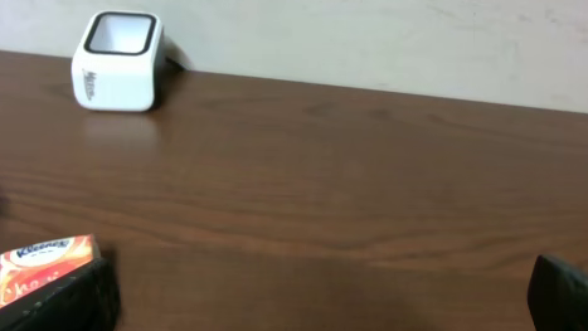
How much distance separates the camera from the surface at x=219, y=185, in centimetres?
Its depth is about 39 centimetres.
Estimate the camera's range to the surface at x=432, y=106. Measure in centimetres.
Estimated at 58 centimetres.
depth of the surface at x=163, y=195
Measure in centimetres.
It's about 38 centimetres away.
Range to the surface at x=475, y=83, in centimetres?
It's roughly 59 centimetres from the lens.
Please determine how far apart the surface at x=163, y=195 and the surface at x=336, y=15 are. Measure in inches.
Looks like 13 inches.
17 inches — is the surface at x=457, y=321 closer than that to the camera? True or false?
true
